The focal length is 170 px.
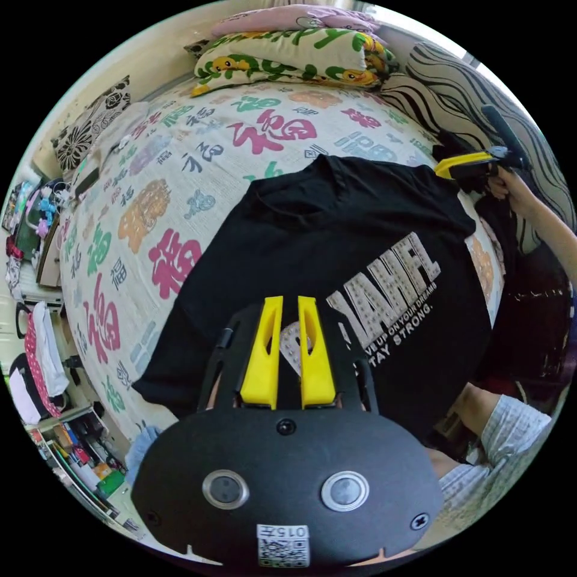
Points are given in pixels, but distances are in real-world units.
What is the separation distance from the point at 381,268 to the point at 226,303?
274mm

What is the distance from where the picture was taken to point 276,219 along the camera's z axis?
0.878 feet

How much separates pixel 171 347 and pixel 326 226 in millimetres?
355

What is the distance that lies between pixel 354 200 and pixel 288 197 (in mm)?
124

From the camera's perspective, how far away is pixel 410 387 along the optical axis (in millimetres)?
260

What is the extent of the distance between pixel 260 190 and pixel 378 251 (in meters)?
0.240

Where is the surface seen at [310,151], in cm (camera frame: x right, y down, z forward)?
(4.4, -32.4, 29.6)

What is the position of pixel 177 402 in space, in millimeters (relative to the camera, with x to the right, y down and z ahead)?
(-226, 213, 250)

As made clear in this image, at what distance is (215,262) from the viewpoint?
26.6cm

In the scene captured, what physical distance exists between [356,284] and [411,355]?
7.10 inches

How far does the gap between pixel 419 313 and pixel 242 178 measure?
0.441 metres

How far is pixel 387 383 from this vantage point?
260 millimetres

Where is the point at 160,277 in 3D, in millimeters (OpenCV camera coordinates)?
(-259, -36, 273)

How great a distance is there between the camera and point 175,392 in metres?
0.252

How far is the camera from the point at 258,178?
11.25 inches

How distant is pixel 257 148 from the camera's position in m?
0.295

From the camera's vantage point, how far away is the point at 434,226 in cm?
28.2

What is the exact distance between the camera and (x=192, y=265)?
0.276m
